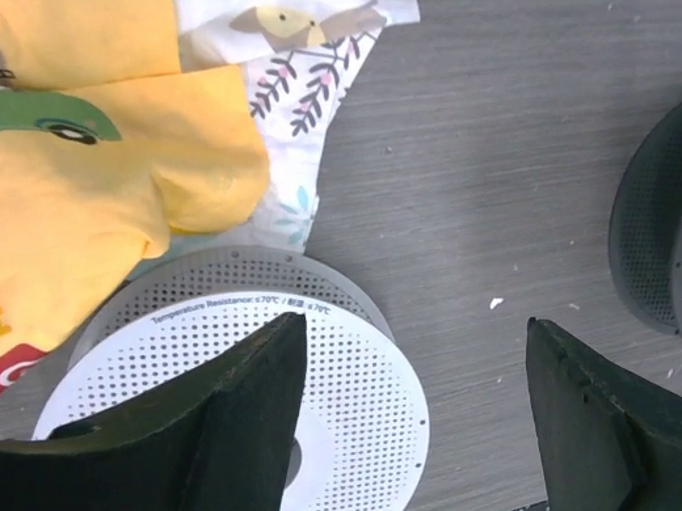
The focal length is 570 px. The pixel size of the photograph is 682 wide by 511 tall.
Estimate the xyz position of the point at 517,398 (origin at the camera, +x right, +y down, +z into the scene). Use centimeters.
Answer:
(13.4, 10.9, 41.4)

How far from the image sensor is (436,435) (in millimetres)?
410

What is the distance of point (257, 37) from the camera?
0.29m

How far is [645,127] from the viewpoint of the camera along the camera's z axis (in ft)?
1.19

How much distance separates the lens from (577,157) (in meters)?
0.36

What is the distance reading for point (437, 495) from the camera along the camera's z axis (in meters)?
0.43

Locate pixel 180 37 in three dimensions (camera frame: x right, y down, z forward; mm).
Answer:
(-75, -104, 282)

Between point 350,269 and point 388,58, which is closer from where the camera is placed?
point 388,58

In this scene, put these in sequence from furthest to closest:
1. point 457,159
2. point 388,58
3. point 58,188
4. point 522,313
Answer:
1. point 522,313
2. point 457,159
3. point 388,58
4. point 58,188

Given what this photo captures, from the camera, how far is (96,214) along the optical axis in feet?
0.77

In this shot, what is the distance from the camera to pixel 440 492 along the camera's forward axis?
0.43m

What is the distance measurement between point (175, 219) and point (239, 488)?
216 mm

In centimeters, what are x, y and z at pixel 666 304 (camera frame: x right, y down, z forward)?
(24.5, 3.7, 39.6)

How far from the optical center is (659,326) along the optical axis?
1.361 ft

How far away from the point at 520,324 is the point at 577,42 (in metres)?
0.19

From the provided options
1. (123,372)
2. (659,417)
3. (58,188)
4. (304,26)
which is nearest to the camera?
(659,417)

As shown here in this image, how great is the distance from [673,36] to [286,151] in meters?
0.26

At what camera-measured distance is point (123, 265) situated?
0.25 metres

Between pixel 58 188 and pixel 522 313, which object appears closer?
pixel 58 188

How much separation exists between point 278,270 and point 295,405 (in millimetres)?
207

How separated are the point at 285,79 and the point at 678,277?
25.9cm

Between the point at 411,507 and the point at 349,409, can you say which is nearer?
the point at 349,409

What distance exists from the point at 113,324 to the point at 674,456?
1.028ft
